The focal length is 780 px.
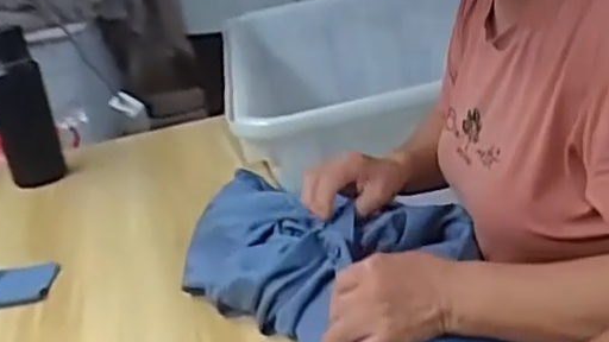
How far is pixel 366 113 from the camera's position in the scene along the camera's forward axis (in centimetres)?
103.3

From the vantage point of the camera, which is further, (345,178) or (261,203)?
(261,203)

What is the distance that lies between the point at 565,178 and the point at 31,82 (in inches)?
32.66

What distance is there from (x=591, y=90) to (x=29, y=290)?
630 mm

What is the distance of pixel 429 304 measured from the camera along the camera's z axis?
1.979 feet

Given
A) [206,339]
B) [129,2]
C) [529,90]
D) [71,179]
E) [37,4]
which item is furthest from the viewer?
[129,2]

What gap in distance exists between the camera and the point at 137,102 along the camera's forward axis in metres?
1.44

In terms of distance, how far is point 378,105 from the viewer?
102.8cm

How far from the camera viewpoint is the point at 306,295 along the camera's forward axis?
71.0cm

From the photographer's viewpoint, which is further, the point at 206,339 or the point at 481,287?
the point at 206,339

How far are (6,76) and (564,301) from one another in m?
0.89

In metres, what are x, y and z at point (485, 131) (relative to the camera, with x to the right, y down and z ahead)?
(0.170, -0.037, 0.716)

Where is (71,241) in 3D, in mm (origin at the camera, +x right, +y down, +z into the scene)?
(-294, 89, 1033)

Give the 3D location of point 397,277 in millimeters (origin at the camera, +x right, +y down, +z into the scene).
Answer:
(72, 82, 600)

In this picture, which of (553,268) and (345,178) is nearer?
(553,268)

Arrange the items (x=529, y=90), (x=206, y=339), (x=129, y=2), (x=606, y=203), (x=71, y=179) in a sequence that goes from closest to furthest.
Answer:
(x=606, y=203), (x=529, y=90), (x=206, y=339), (x=71, y=179), (x=129, y=2)

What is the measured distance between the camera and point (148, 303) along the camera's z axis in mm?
828

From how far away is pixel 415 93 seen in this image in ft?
3.40

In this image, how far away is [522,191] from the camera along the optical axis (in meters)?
0.64

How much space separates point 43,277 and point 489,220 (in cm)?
51.6

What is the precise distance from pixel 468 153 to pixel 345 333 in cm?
22.9

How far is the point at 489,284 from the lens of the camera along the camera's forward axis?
587mm

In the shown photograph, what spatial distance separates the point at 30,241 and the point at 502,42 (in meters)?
0.67
